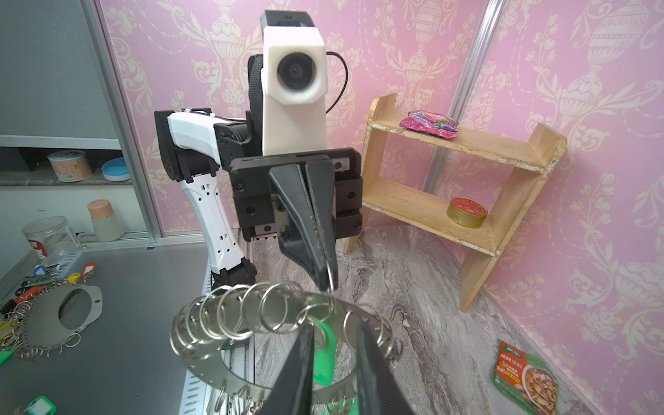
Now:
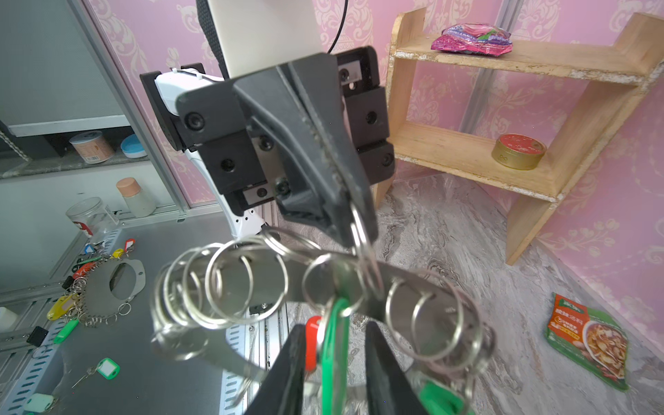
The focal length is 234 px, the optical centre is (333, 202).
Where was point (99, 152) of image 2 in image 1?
[77, 171]
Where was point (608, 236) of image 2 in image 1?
[537, 289]
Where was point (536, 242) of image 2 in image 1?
[484, 293]
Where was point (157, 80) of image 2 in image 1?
[170, 117]
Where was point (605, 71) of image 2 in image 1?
[520, 160]
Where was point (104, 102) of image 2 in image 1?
[99, 126]
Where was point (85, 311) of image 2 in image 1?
[24, 340]
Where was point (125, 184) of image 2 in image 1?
[97, 205]
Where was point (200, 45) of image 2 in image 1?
[205, 93]
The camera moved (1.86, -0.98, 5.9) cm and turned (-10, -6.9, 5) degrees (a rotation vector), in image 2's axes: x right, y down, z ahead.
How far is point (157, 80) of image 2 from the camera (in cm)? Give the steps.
Match in image 1: (170, 117)
Lens distortion: small, but non-square pixels can throw off triangulation
Estimated depth ≈ 34.7 cm
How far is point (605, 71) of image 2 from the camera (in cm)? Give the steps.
Match in image 1: (520, 160)
Lens distortion: small, but non-square pixels can throw off triangulation
Estimated depth ≈ 35.0 cm
